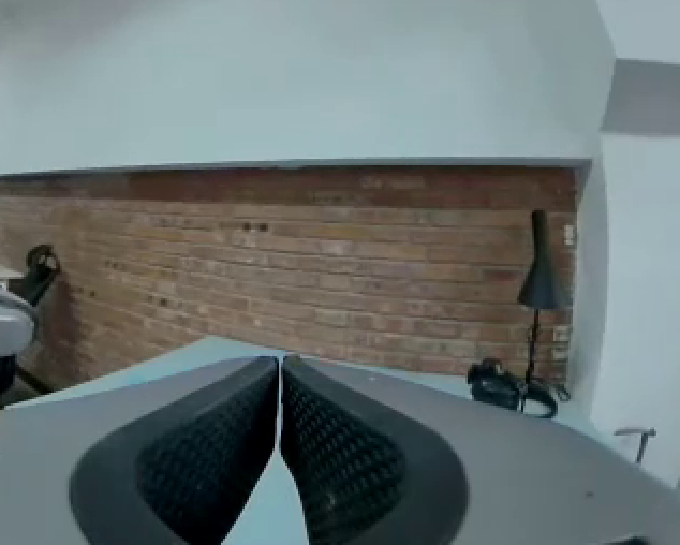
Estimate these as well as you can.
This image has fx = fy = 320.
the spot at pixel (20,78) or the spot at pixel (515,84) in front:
spot at pixel (515,84)
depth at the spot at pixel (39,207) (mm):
1491
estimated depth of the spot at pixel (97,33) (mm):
1171
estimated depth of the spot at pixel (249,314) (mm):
1191
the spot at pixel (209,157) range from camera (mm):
1049
